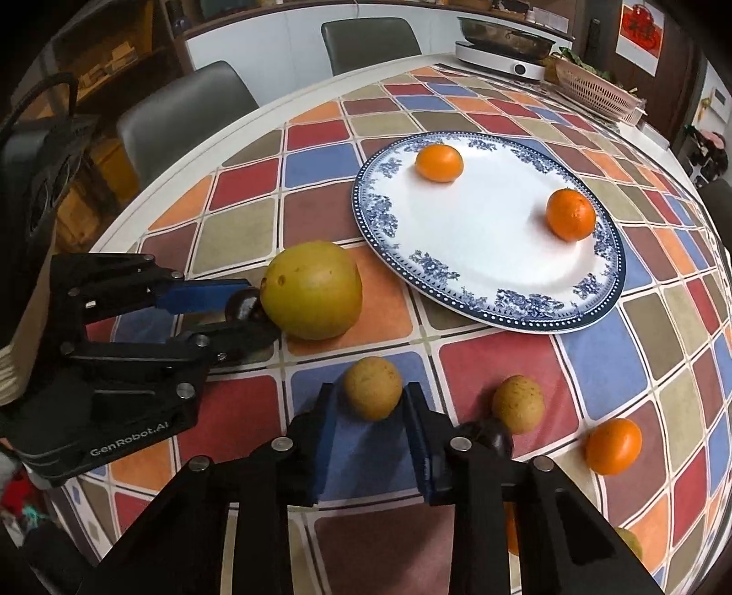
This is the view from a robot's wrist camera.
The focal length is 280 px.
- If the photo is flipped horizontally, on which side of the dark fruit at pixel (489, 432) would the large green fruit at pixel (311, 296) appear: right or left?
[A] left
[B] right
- B
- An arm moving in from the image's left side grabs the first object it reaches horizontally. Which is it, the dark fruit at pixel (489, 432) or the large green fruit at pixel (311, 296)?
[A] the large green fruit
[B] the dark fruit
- A
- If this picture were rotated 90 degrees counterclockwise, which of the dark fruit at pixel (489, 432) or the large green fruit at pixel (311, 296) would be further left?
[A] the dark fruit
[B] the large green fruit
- B
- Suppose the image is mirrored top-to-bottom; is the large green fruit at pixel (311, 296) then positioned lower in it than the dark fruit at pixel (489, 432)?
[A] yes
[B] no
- A
